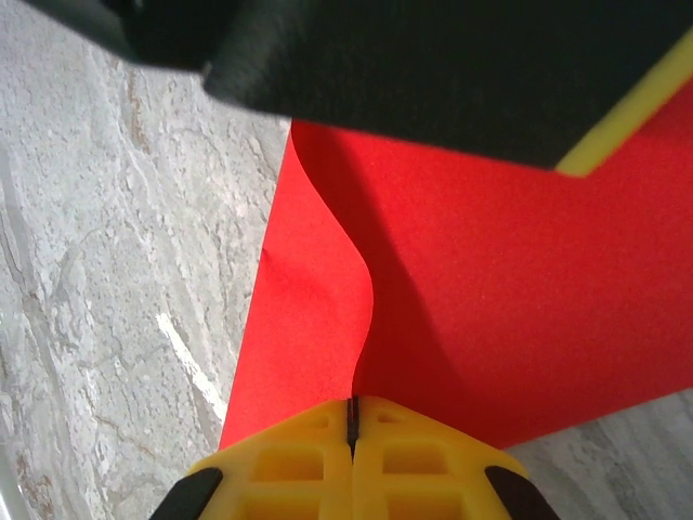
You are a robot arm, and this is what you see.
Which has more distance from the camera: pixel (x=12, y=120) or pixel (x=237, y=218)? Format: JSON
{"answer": "pixel (x=12, y=120)"}
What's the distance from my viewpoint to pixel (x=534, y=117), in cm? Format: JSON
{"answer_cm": 4.1}
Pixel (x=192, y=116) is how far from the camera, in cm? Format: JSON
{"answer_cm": 13.5}
